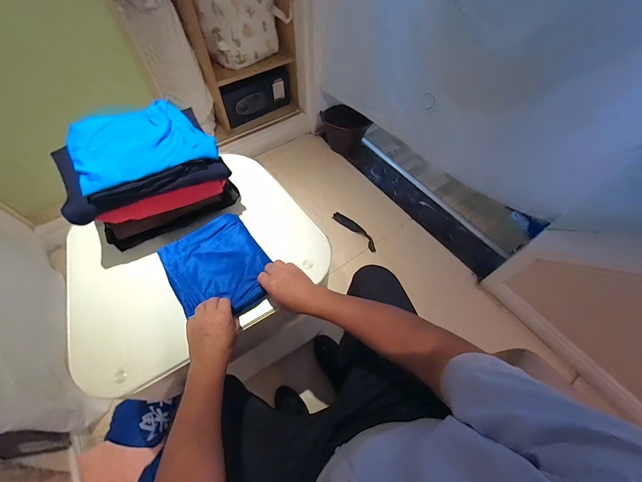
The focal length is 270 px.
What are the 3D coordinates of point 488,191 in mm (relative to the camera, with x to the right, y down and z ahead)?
(774, -230, 1258)

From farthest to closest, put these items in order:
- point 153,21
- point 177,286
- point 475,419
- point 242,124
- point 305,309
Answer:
point 242,124 > point 153,21 > point 177,286 > point 305,309 > point 475,419

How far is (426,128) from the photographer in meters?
1.28

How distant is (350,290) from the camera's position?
2.449 feet

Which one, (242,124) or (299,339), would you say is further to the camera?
(242,124)

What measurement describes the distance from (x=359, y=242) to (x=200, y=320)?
0.96 meters

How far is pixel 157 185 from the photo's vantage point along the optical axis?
576 mm

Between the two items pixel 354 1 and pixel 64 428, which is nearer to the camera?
pixel 64 428

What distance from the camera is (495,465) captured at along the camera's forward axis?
0.23m

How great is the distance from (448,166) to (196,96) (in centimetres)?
135.5

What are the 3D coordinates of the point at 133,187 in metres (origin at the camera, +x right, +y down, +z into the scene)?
(-0.380, -0.108, 0.552)

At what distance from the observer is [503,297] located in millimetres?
1162

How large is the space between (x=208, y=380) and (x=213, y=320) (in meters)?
0.10

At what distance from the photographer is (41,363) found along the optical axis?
2.833ft

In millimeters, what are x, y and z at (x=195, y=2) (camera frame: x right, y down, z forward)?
(-535, -1018, 1161)

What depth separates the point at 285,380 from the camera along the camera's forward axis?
102.1 centimetres

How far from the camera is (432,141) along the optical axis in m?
1.31

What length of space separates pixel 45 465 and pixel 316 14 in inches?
76.56

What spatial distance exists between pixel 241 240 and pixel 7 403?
0.80 meters

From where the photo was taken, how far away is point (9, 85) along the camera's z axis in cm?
110.4

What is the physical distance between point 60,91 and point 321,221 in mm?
1339

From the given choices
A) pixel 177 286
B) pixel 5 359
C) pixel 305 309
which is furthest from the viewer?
pixel 5 359

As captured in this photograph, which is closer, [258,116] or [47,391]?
[47,391]
